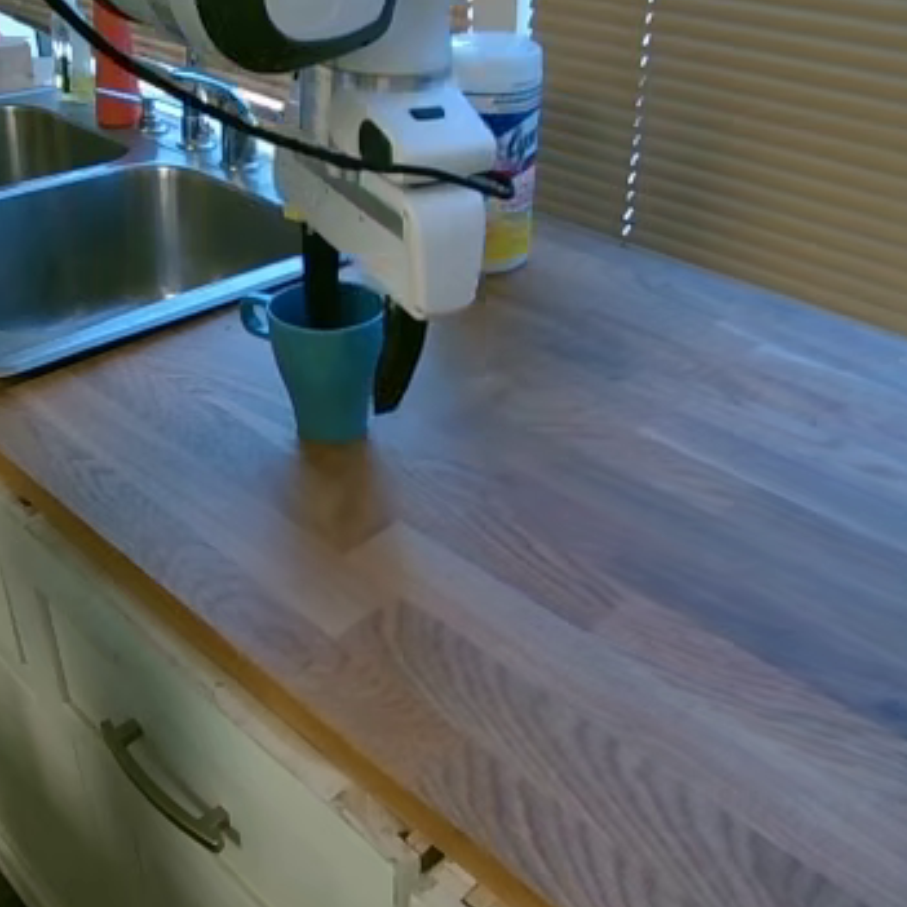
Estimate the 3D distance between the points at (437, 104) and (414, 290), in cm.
10.1
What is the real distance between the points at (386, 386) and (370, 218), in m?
0.109
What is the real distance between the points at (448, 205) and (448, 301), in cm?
5.4
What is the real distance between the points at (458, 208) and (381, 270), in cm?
7.0
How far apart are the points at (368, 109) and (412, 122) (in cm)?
2.5
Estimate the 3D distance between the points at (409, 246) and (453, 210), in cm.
3.3
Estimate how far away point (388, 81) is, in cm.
54.2
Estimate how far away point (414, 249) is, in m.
0.547
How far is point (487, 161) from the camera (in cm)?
54.7
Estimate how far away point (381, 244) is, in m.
0.588
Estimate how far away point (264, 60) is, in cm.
48.1
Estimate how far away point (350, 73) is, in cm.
54.2
